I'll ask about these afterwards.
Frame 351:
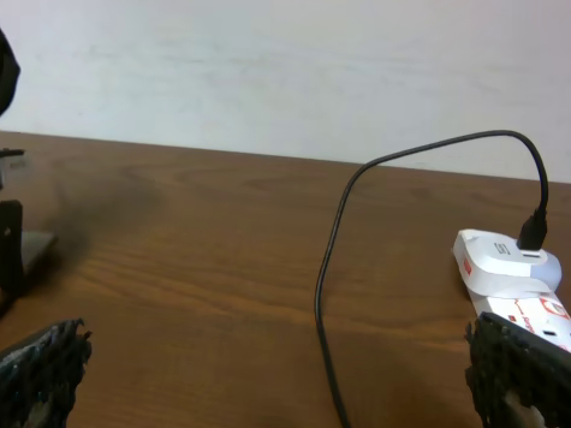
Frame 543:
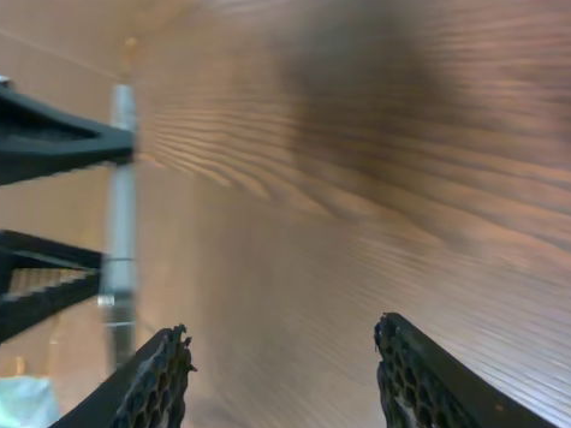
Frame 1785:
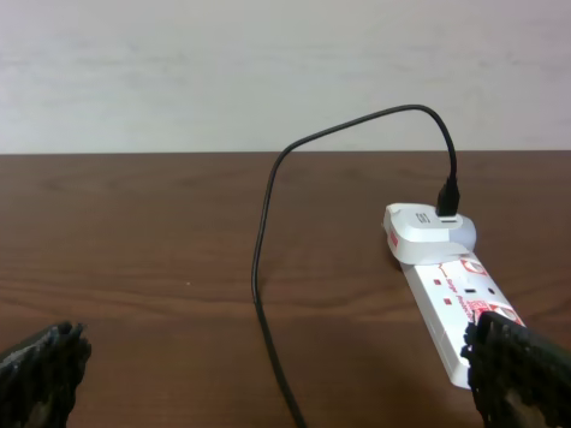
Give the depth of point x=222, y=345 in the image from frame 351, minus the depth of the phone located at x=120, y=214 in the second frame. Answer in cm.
17.0

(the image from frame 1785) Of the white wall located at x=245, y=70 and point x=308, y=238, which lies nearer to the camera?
point x=308, y=238

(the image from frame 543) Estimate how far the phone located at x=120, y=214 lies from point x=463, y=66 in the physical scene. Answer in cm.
21.4

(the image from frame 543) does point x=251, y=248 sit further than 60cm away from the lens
No.

